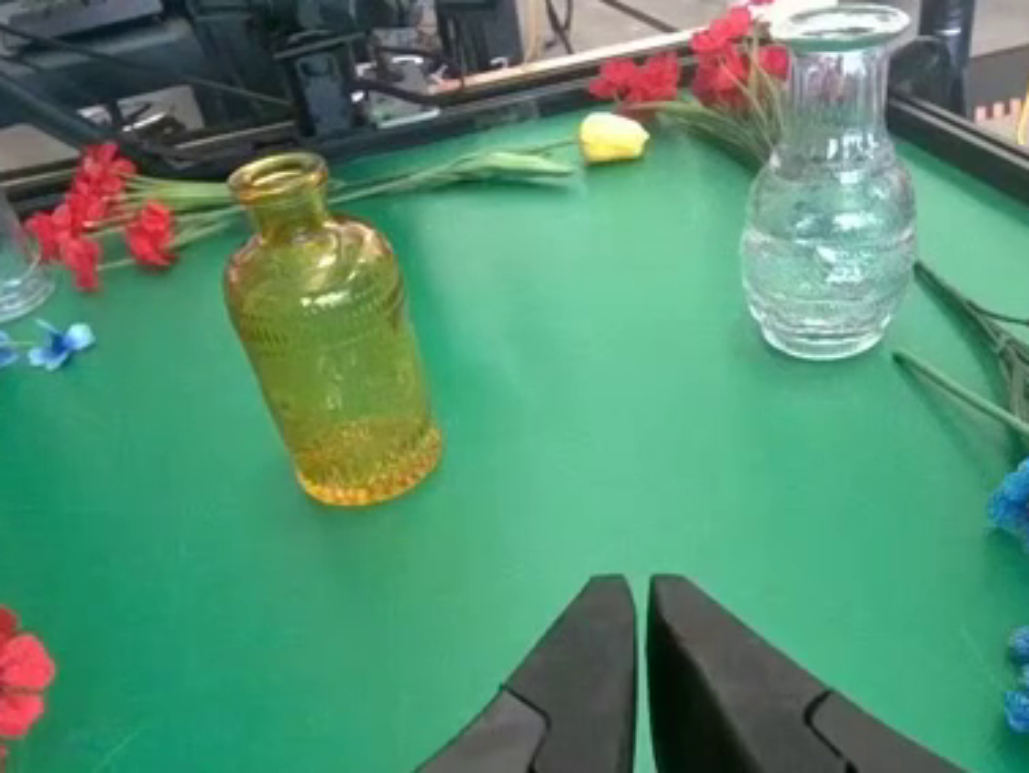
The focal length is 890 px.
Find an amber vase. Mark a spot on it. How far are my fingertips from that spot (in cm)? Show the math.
Where the fingertips would meet: pixel (645, 617), depth: about 10.9 cm
Amber vase: pixel (312, 274), depth: about 30.1 cm
Forward = object depth - fingertip depth = 30.1 - 10.9 = 19.2 cm
Right of the fingertips: about -9.5 cm
Down from the fingertips: about -8.4 cm
Total distance = sqrt(forward^2 + right^2 + down^2) = sqrt(19.2^2 + (-9.5)^2 + (-8.4)^2) = 23.0 cm
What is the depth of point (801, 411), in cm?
36.7
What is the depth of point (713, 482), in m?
0.339
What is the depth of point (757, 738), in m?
0.066
